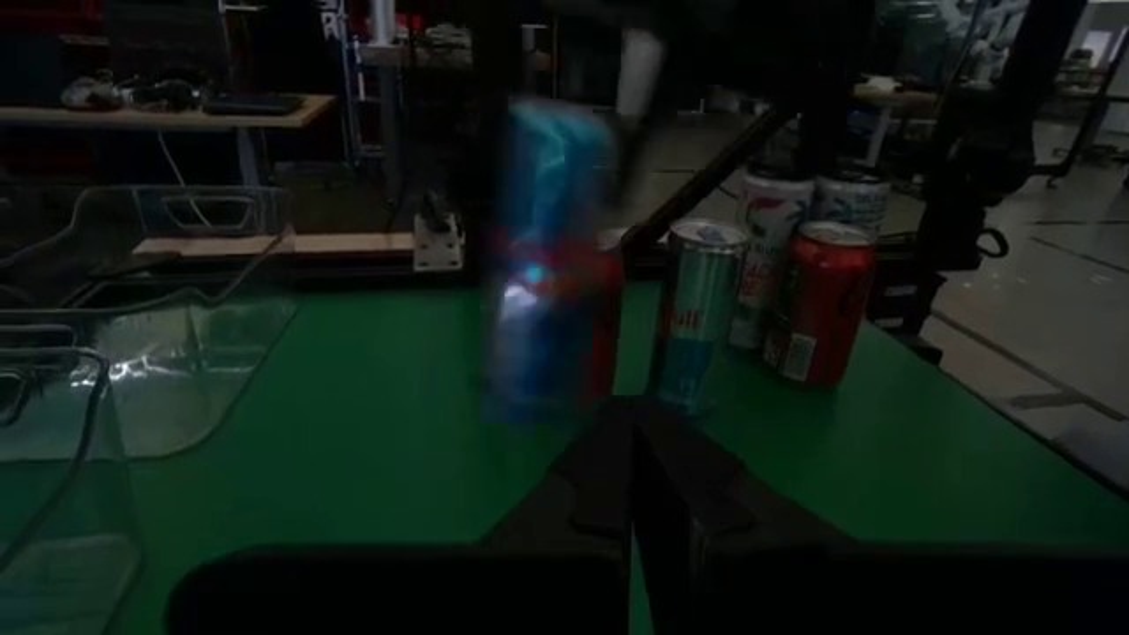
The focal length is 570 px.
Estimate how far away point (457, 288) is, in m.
0.592
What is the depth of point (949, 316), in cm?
277.0
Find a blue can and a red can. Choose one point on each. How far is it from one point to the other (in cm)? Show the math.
Blue can: pixel (542, 297), depth: about 23.0 cm
Red can: pixel (829, 274), depth: about 41.4 cm
Offset in the image plane: about 20.2 cm
Depth offset = 41.4 - 23.0 = 18.4 cm
Total distance = sqrt(offset in the image plane^2 + depth offset^2) = sqrt(20.2^2 + 18.4^2) = 27.3 cm
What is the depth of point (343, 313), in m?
0.529
